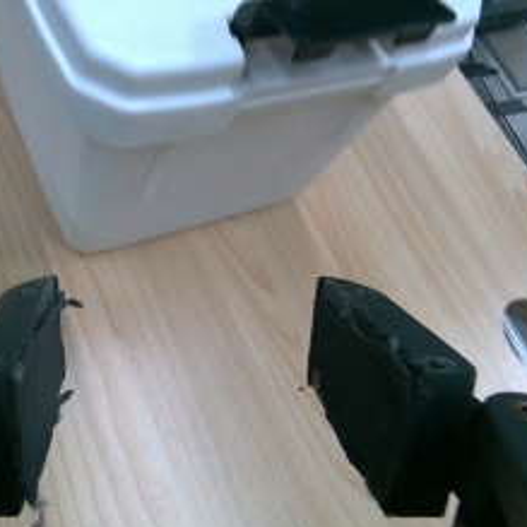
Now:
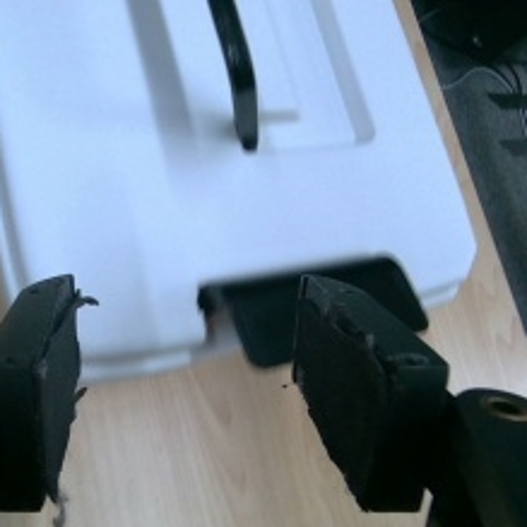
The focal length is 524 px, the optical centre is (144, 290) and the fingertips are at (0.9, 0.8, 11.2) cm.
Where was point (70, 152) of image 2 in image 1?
out of view
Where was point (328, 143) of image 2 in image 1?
out of view
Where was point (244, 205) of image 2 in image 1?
out of view
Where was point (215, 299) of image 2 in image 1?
[245, 26]
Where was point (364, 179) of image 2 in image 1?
out of view
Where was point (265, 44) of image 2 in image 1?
out of view
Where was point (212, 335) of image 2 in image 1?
[248, 69]
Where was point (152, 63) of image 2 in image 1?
out of view
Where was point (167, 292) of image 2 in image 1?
[198, 20]
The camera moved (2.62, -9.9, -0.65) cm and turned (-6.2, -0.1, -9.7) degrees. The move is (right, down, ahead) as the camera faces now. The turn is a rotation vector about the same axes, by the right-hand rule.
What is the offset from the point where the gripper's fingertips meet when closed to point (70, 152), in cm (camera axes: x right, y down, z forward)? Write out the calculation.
Match in image 1: out of view, so can't triangulate
Estimated depth ≈ 16.6 cm
Right of the camera = (x − centre x) × depth ÷ focal length = (70 − 144) × 16.6 ÷ 524 = -2.3 cm
Down from the camera = (y − centre y) × depth ÷ focal length = (152 − 290) × 16.6 ÷ 524 = -4.4 cm
Offset = (right, down, depth) − fingertips = (-2.3, -4.4, 16.6) − (0.9, 0.8, 11.2) = (-3.2, -5.2, 5.4) cm
If I closed now, would that point be between the fingertips? no
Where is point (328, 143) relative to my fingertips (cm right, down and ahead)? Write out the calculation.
Match in image 1: out of view, so can't triangulate
Estimated depth ≈ 19.8 cm
Right of the camera = (x − centre x) × depth ÷ focal length = (328 − 144) × 19.8 ÷ 524 = 7.0 cm
Down from the camera = (y − centre y) × depth ÷ focal length = (143 − 290) × 19.8 ÷ 524 = -5.6 cm
Offset = (right, down, depth) − fingertips = (7.0, -5.6, 19.8) − (0.9, 0.8, 11.2) = (6.1, -6.4, 8.6) cm
If I closed now, would that point be between the fingertips? no
